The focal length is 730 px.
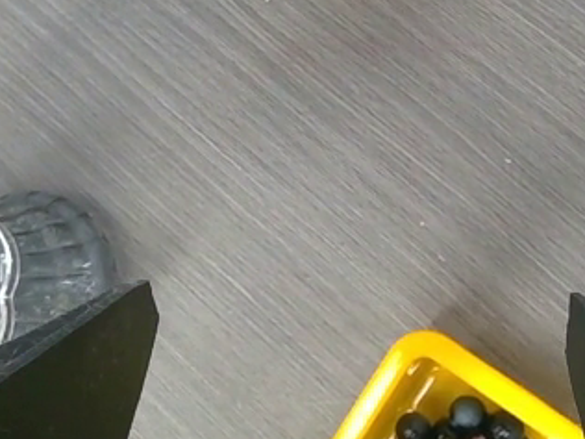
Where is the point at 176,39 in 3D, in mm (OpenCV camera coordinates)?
(-68, -108, 445)

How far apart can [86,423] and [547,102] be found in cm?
32.6

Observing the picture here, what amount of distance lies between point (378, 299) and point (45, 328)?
0.952 ft

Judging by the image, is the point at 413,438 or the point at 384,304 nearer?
the point at 413,438

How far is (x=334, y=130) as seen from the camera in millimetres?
413

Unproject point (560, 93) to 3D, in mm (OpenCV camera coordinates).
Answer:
(145, -68, 380)

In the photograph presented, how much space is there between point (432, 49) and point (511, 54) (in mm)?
44

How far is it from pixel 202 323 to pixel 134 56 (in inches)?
6.56

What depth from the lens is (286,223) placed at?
0.416 meters

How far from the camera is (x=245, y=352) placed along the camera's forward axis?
416 millimetres

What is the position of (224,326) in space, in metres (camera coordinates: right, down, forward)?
(-0.038, 0.061, 0.421)

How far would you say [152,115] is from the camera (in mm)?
445

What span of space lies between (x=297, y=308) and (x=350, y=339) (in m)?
0.035

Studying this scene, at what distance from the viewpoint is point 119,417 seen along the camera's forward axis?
0.138 meters

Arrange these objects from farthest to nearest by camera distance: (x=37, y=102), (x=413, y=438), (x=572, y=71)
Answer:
1. (x=37, y=102)
2. (x=572, y=71)
3. (x=413, y=438)

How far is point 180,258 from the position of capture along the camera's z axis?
0.432 m

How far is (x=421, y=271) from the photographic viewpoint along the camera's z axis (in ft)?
1.289

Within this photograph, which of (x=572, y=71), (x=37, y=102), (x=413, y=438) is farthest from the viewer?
(x=37, y=102)

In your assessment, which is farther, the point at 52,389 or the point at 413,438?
the point at 413,438

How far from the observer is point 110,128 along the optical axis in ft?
1.483

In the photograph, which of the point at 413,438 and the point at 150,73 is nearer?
the point at 413,438

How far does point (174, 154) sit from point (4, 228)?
4.51 inches

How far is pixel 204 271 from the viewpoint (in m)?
0.427
